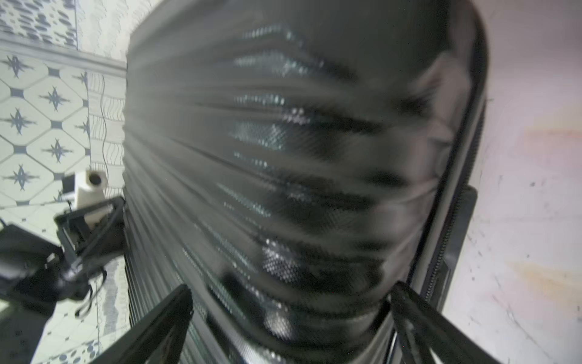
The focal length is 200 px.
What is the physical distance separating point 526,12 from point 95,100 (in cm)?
80.4

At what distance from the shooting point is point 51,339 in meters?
0.49

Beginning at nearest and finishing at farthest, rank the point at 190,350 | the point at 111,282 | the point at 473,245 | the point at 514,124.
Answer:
1. the point at 190,350
2. the point at 514,124
3. the point at 473,245
4. the point at 111,282

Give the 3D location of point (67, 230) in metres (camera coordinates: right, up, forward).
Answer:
(-0.269, -0.059, 0.248)

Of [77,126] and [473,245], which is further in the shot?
[77,126]

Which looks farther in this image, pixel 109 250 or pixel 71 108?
pixel 71 108

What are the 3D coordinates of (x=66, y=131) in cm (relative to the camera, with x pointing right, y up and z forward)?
(-55.2, 10.9, 50.8)

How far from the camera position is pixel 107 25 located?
0.41 metres

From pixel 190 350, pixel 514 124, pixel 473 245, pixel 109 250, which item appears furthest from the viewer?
pixel 109 250

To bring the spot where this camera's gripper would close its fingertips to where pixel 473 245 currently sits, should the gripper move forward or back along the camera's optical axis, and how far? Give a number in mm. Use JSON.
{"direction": "forward", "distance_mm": 98}

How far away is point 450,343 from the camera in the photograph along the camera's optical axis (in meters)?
0.06

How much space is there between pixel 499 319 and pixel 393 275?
18.3 cm

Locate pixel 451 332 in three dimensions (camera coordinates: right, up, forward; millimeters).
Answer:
(52, -46, 65)

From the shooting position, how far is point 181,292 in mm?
88

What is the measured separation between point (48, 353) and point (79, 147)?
0.47 meters

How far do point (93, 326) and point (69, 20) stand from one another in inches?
26.72

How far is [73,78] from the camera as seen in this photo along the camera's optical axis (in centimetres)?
51.5

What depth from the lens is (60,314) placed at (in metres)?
0.50

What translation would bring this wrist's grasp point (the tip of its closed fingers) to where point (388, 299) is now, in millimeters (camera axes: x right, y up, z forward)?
(47, -2, 1)

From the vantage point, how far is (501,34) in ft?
0.57

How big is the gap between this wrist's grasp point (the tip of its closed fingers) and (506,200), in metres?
0.21

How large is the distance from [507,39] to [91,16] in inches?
24.72

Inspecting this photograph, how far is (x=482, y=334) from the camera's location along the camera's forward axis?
0.631ft

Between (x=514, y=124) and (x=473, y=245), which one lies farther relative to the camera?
(x=473, y=245)

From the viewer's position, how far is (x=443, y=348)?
0.06 m

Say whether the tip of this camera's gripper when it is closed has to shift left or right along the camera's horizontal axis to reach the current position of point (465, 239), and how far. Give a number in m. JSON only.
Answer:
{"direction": "right", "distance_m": 0.171}

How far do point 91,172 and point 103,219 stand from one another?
0.10 m
